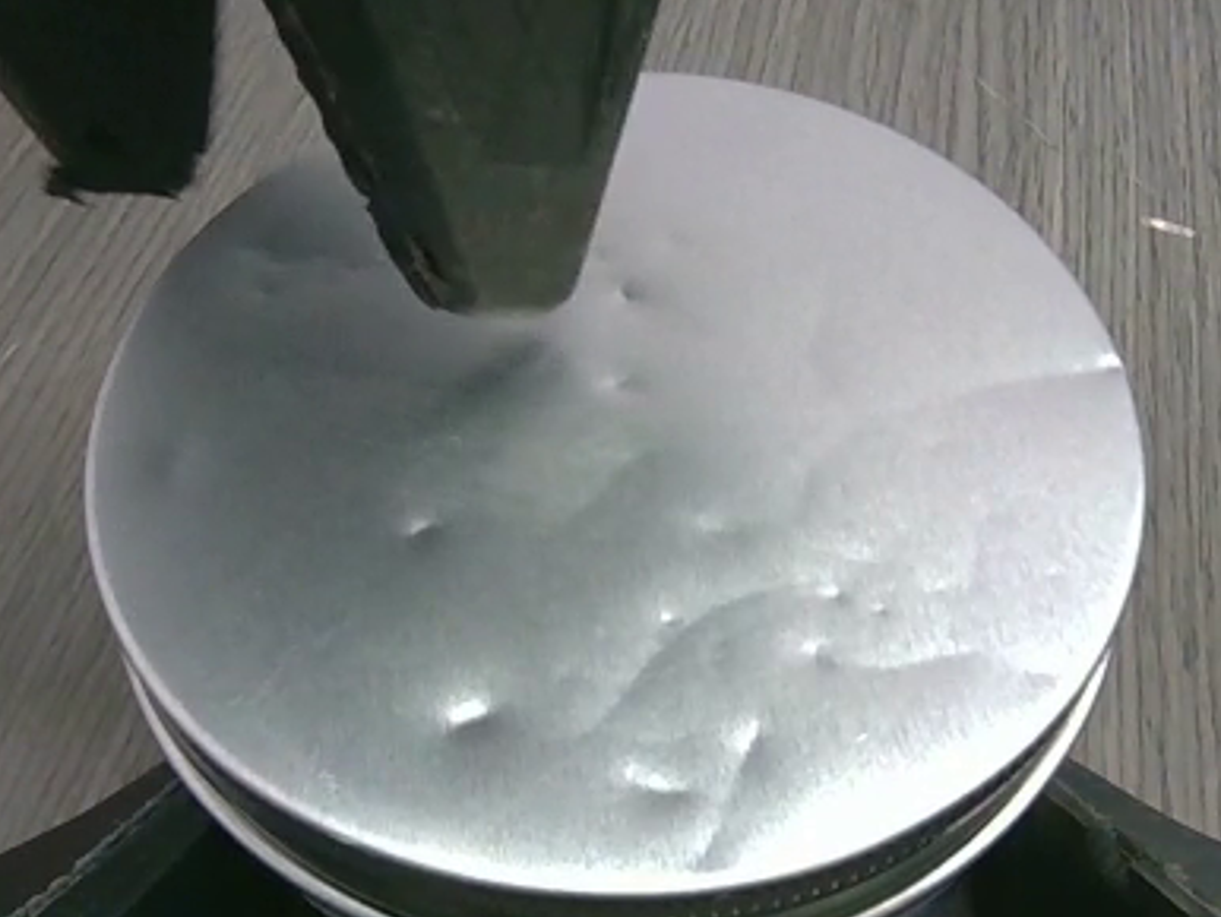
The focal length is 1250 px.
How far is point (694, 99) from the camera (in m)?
0.12
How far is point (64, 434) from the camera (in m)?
0.18
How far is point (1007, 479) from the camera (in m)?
0.09
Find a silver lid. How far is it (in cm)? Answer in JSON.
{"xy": [681, 583], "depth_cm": 8.7}
